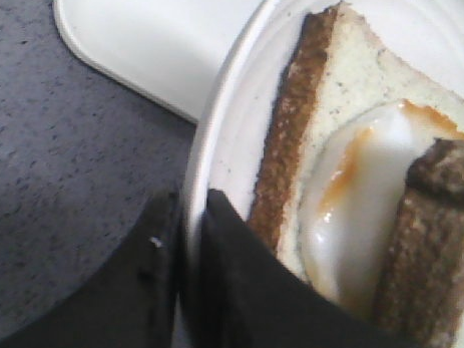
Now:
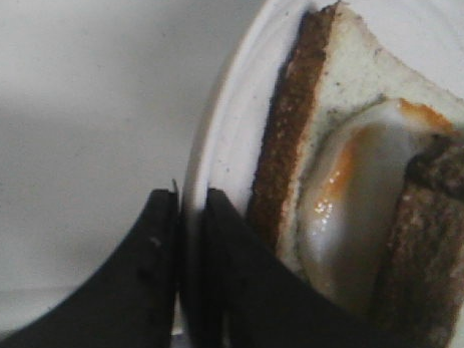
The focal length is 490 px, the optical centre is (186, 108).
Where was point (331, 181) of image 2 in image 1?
moved
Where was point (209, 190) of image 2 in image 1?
on the gripper
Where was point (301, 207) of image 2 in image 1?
moved
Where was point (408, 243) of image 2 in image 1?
moved
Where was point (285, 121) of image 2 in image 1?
moved
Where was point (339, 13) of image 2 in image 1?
moved
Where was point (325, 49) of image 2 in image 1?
moved
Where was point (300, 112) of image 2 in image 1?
moved
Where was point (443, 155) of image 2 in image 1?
moved
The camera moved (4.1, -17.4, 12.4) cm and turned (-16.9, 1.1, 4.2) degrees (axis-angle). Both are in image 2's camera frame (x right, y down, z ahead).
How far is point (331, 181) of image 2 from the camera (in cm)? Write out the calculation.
Match in image 1: it moved, so can't triangulate
Depth: about 14.5 cm
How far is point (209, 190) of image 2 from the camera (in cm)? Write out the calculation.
Match in image 1: it moves with the camera, so can't triangulate
Depth: about 11.8 cm
